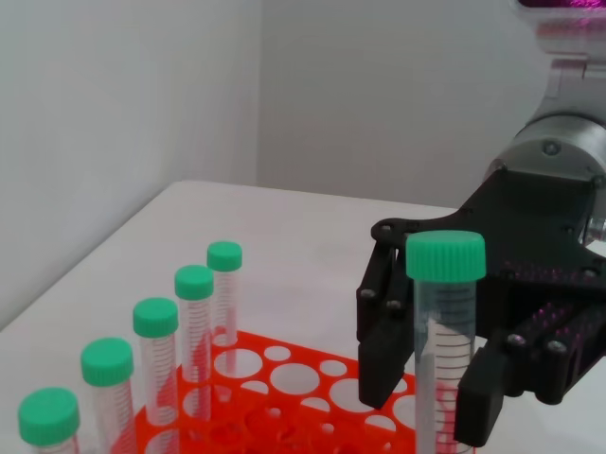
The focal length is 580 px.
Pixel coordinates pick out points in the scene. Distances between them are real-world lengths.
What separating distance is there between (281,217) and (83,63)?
0.26 m

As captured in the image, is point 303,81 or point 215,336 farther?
point 303,81

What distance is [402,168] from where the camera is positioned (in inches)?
43.74

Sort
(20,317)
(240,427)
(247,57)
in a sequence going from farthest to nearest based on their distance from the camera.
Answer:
(247,57)
(20,317)
(240,427)

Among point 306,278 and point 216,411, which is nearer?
point 216,411

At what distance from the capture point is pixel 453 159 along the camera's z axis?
1082mm

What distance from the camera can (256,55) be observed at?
40.98 inches

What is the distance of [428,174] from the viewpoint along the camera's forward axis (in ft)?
3.62

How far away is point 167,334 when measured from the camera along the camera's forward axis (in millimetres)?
272

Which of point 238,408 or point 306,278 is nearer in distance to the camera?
point 238,408

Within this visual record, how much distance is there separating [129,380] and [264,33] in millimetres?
914

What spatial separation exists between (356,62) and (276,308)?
26.84 inches

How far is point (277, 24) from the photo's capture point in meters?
1.05

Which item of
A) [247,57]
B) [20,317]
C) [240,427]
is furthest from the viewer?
[247,57]

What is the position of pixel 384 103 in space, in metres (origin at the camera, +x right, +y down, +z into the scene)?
(0.162, -0.233, 1.065)

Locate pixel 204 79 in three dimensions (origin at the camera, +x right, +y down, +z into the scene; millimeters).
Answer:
(-130, -210, 812)

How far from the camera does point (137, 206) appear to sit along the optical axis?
0.66 meters

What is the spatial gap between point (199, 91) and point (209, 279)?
550mm

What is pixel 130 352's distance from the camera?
0.24 meters

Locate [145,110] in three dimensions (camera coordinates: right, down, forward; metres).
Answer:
(-0.170, -0.134, 0.650)

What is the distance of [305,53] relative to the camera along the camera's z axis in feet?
3.47

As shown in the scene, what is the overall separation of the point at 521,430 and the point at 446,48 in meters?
0.77

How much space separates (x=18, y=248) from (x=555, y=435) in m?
0.42
